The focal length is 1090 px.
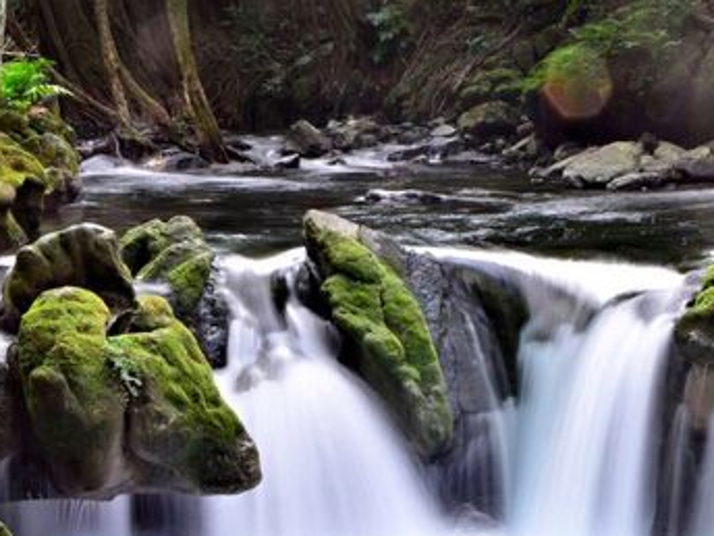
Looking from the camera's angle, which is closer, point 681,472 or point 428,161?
point 681,472

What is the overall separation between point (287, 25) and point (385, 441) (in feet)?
56.7

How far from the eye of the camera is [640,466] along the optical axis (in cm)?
712

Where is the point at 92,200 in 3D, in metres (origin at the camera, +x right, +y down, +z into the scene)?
(-3.11, -0.79, 13.01)

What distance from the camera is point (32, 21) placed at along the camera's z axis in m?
19.3

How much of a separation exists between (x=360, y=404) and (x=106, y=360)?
2088 mm

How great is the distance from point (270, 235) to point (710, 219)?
171 inches

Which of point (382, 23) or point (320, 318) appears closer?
point (320, 318)

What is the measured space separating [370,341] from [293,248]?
2.29 metres

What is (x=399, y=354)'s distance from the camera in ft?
23.8

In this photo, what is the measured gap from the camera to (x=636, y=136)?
16034 mm

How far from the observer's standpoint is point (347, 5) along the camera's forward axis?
22900 millimetres

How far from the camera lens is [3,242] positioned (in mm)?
8833

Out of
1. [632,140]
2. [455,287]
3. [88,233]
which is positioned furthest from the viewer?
[632,140]

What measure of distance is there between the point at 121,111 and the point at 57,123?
443 centimetres

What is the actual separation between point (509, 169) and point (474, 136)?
239 centimetres

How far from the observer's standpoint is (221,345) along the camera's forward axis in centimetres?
753

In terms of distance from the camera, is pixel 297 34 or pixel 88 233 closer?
pixel 88 233

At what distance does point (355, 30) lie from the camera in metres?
22.7

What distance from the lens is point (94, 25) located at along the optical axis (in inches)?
760

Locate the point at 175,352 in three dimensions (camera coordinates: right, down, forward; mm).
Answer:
(-1023, 475, 6189)

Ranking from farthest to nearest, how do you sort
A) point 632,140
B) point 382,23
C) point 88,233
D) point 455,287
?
1. point 382,23
2. point 632,140
3. point 455,287
4. point 88,233

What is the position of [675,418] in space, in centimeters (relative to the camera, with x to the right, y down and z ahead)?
(209, 99, 710)
